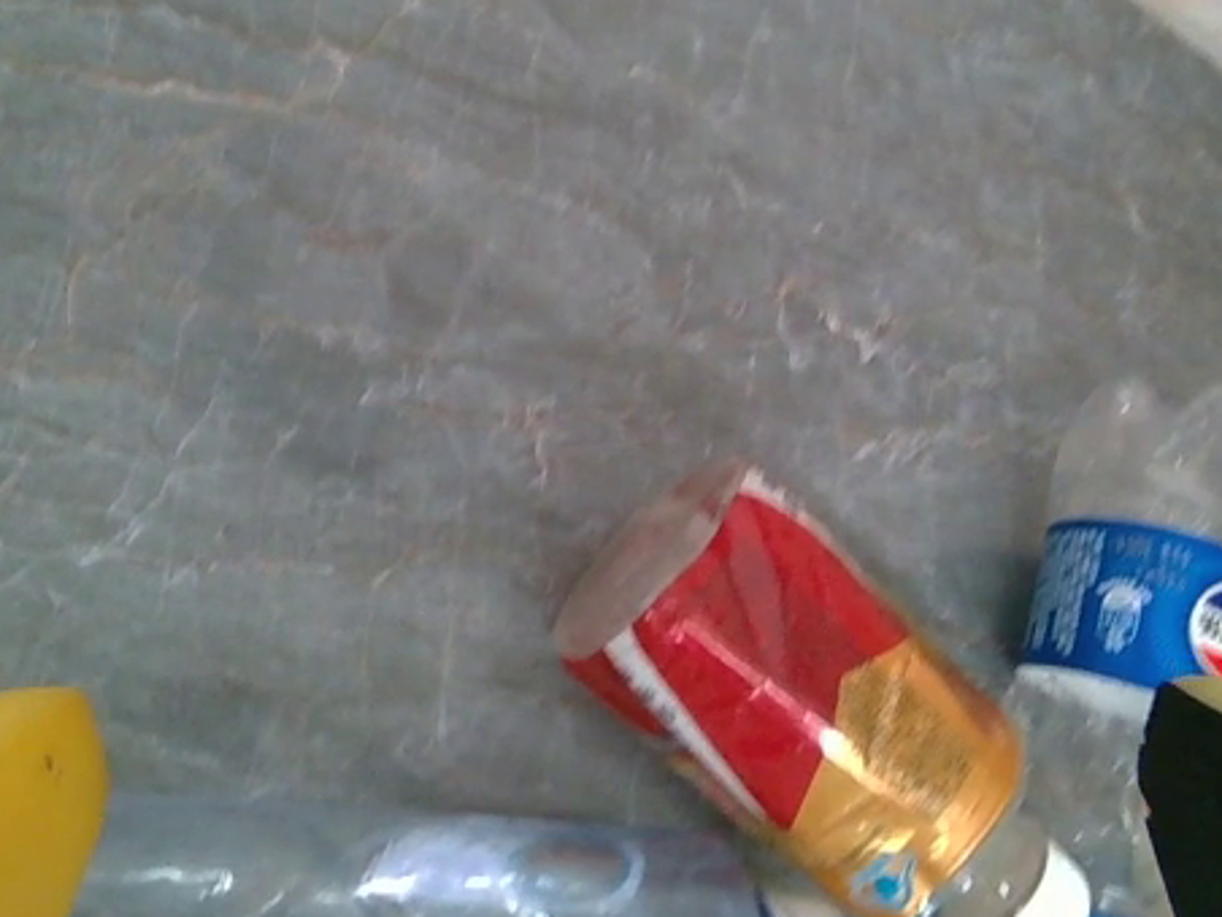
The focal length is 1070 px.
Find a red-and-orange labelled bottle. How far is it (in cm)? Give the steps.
Position in the image: (725, 626)
Edge pixels: (760, 835), (932, 644)
Span in the image = sqrt((932 - 760)**2 + (835 - 644)**2) = 257 px
Real span ~ 5.5 cm
Depth = focal length * real span / span in the image = 1070 * 5.5 / 257 = 22.9 cm
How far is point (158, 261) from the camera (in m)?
0.256
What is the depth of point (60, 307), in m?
0.245
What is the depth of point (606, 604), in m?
0.234
